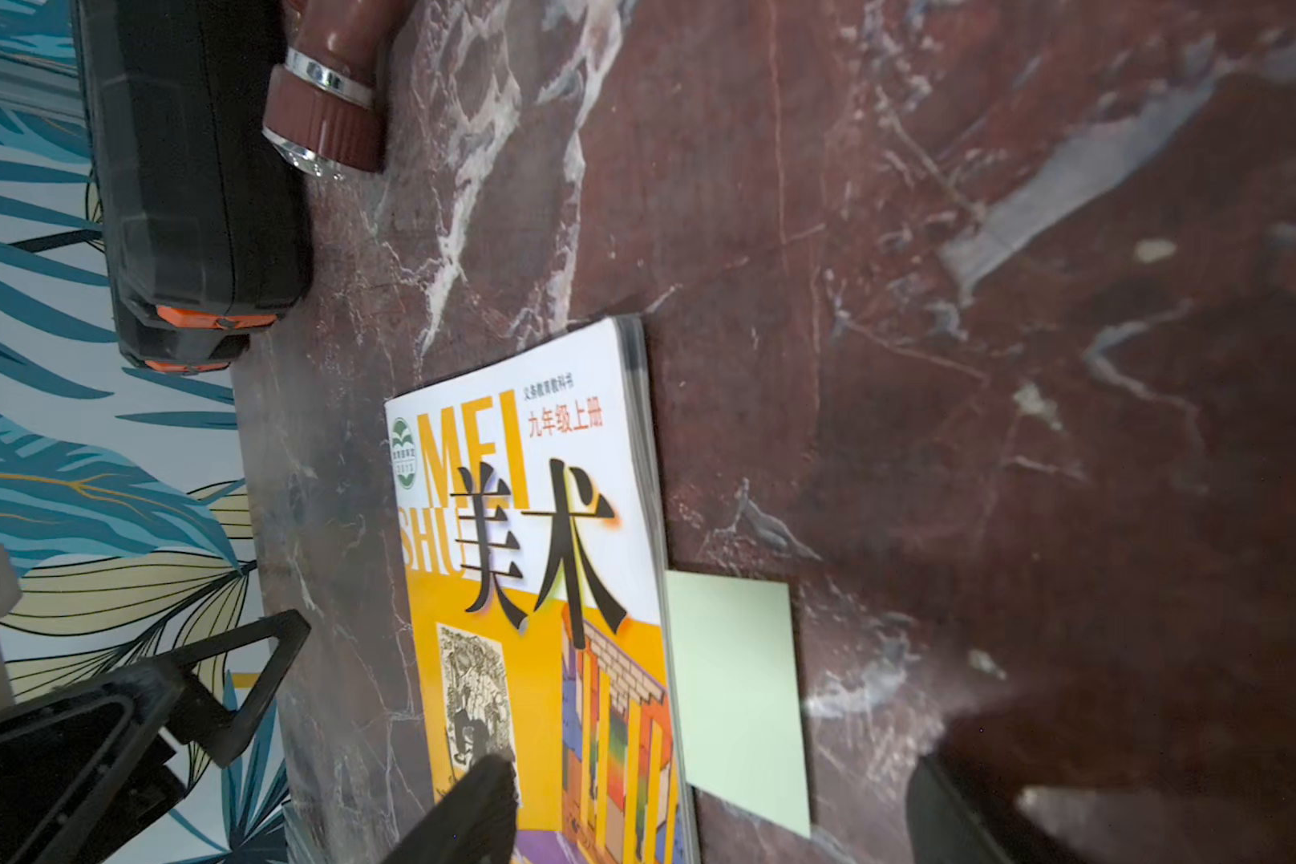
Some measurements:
Which is closest to the camera between the pale green sticky note and the book?

pale green sticky note

